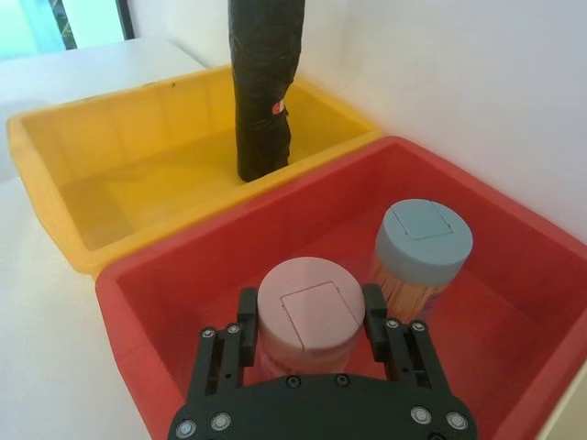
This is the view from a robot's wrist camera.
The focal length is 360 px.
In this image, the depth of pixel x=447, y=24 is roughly 23.5 centimeters.
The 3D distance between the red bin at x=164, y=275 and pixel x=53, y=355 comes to 8.9 centimeters.
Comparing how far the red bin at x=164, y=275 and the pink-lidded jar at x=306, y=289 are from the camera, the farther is the red bin.
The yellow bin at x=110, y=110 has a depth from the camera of 32.8 centimeters.
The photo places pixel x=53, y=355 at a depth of 22.1 centimeters.
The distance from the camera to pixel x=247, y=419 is 10.0 centimeters.
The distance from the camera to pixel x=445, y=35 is 23.8 centimeters.
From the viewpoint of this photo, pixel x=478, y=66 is 23.0 centimeters away.
